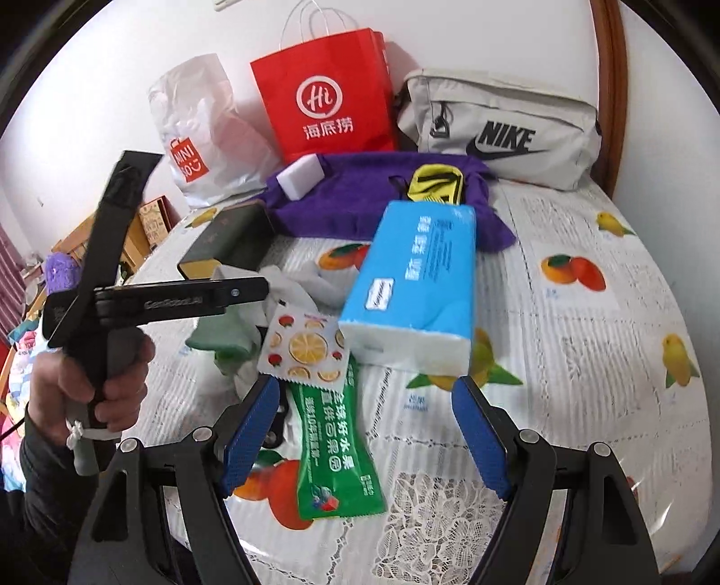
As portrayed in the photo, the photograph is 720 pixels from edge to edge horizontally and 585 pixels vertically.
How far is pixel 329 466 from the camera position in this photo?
6.44 inches

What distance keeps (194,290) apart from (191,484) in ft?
0.392

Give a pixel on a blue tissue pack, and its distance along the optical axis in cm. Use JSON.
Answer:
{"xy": [414, 283], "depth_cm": 18.6}

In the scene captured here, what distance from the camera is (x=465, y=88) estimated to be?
1.036 feet

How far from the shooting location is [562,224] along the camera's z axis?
0.970ft

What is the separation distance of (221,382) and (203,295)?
121 millimetres

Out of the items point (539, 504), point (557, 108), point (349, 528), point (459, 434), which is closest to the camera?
point (539, 504)

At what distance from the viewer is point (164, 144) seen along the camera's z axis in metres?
0.387

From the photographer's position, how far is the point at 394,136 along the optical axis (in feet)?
1.459

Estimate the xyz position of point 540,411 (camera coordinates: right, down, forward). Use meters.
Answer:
(0.128, 0.078, 0.163)

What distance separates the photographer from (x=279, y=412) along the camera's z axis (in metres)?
0.190

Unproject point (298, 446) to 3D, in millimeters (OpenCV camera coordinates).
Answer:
(-50, 103, 182)

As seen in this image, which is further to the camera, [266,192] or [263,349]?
[266,192]

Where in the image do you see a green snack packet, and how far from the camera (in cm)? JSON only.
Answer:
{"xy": [338, 455], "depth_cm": 16.8}

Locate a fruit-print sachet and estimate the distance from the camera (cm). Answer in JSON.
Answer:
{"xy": [306, 344], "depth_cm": 20.3}

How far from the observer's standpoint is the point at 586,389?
162mm

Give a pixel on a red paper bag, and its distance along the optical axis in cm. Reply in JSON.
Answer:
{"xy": [324, 94], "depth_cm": 38.0}

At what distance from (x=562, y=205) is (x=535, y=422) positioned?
34.0 cm

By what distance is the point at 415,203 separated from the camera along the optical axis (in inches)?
10.10

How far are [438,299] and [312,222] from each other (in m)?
0.221

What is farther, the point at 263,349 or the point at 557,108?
the point at 557,108
